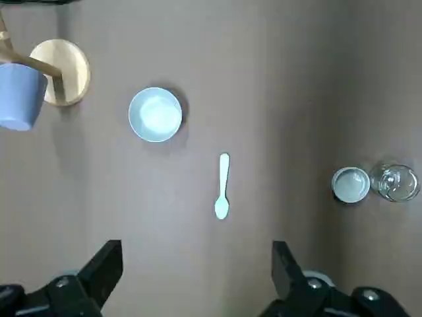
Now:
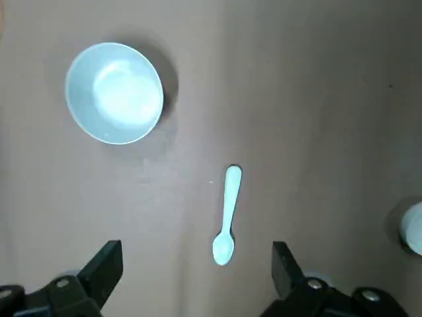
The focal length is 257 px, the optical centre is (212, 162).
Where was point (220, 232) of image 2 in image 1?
[219, 196]
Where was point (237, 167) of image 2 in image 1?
[226, 154]
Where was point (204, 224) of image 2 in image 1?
[209, 192]
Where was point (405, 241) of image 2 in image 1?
[335, 193]
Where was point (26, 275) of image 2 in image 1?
[94, 235]
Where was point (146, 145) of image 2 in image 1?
[172, 144]
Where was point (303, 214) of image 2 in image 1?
[270, 182]
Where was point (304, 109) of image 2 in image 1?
[263, 117]
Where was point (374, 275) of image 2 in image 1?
[320, 220]
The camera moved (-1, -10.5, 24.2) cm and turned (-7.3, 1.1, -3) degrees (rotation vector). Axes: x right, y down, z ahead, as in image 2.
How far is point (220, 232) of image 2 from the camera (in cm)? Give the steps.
In image 1: (219, 196)
Lens distortion: small
Without the rotation = (219, 196) rotated by (7.3, -1.1, 3) degrees = (213, 163)
Shift in y = 163 - 232 = -69 px
Pixels from centre = 163 - 162 = 1 px
Depth = (focal length * move down - pixels from centre * move ahead) / shift = (257 * (-10.5) - 1 * 24.2) / (-69) = (-2698.5 - 24.2) / (-69) = -2722.7 / (-69) = 39.5 cm
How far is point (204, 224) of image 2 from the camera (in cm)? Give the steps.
In image 1: (209, 192)
Lens distortion: small
Without the rotation = (209, 192) rotated by (7.3, -1.1, 3) degrees = (203, 159)
Shift in y = 159 - 224 = -65 px
Pixels from centre = 159 - 162 = -3 px
Depth = (focal length * move down - pixels from centre * move ahead) / shift = (257 * (-10.5) - (-3) * 24.2) / (-65) = (-2698.5 - (-72.6)) / (-65) = -2625.9 / (-65) = 40.4 cm
